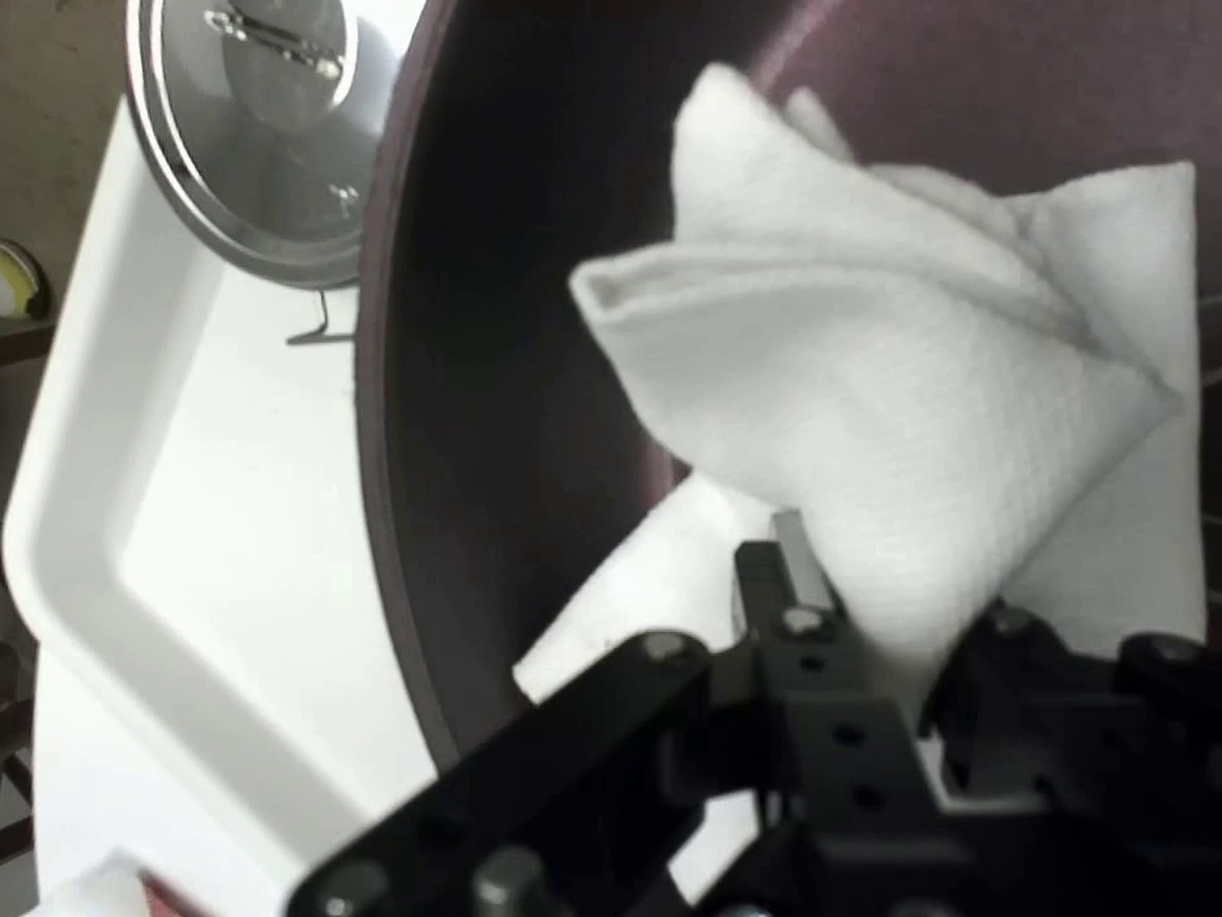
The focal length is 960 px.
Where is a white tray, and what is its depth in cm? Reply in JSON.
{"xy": [187, 553], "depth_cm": 30.9}
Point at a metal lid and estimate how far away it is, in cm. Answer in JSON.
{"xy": [263, 73], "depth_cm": 20.7}
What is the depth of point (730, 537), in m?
0.171
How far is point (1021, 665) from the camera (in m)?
0.118
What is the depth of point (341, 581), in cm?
28.3
